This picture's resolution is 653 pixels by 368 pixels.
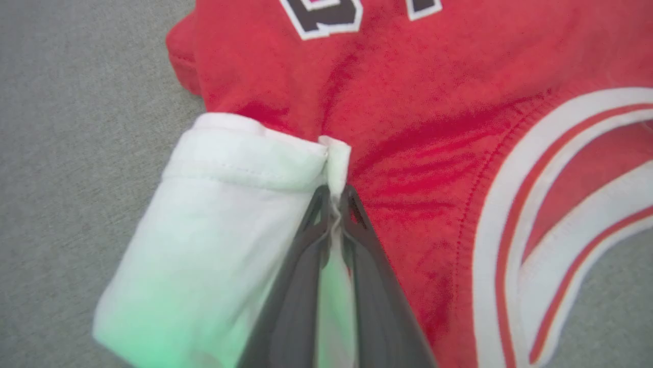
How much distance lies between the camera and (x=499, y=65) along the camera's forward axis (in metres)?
0.107

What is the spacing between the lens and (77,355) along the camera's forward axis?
9.4cm

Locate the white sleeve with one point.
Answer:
(219, 229)

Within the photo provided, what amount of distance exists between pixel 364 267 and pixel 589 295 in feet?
0.317

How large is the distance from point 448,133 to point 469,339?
8.2cm

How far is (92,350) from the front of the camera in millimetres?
94

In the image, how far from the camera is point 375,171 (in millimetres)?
111

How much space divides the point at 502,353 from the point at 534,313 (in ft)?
0.065

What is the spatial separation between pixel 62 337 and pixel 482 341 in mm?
169

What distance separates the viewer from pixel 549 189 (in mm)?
98

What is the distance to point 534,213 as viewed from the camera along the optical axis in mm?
97

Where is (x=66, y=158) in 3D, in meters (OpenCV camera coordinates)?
(-0.124, -0.007, 0.113)

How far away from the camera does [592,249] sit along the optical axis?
0.093 meters

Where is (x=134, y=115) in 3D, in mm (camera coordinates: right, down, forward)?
(-90, -27, 114)

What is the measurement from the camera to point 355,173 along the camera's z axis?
11.0cm
